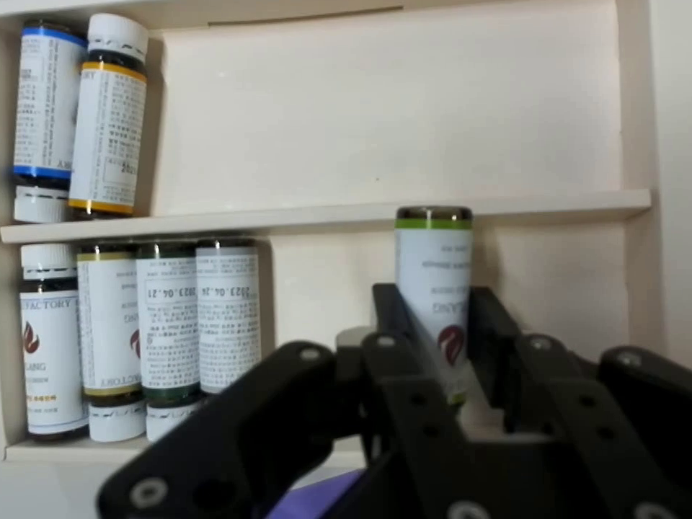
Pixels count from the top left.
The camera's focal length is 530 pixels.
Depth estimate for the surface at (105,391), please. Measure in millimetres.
Somewhere near 203mm.

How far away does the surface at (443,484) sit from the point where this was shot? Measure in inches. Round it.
Maybe 3in.

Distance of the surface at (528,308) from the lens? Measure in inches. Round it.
Looks like 8in.

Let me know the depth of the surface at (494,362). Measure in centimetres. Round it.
14cm or so.

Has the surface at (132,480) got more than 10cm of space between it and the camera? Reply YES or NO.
NO

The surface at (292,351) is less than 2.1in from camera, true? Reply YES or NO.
NO

